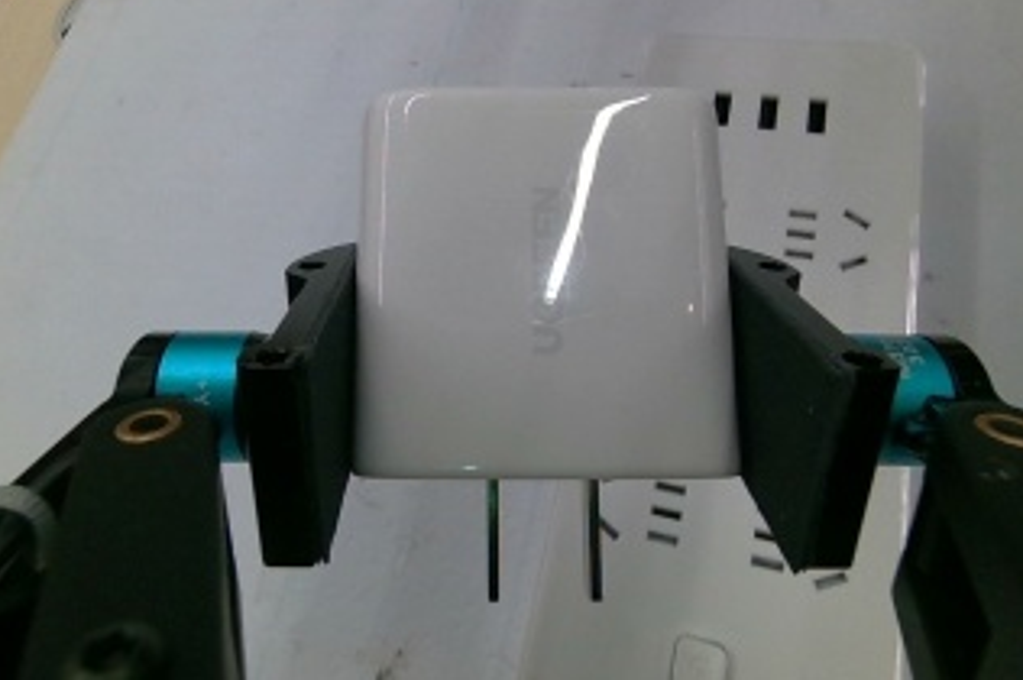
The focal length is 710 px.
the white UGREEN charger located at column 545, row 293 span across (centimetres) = 5
